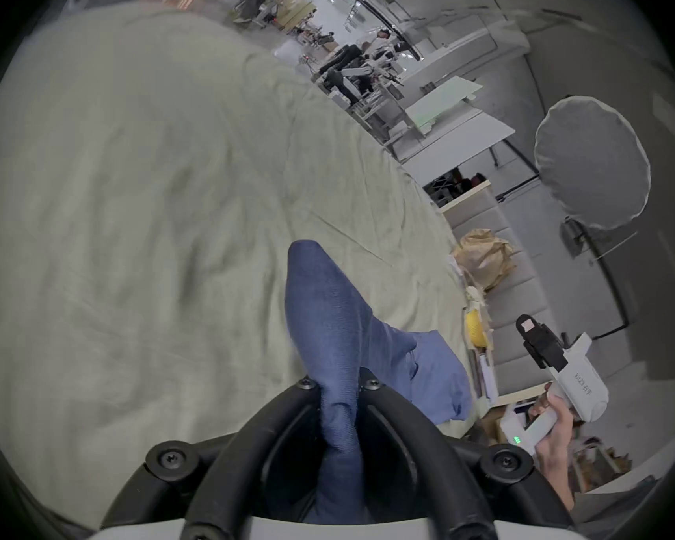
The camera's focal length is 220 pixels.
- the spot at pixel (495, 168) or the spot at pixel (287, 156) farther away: spot at pixel (495, 168)
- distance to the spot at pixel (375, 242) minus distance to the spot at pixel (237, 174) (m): 0.182
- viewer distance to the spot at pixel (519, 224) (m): 5.906
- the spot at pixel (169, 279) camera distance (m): 0.137
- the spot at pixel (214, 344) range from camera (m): 0.145
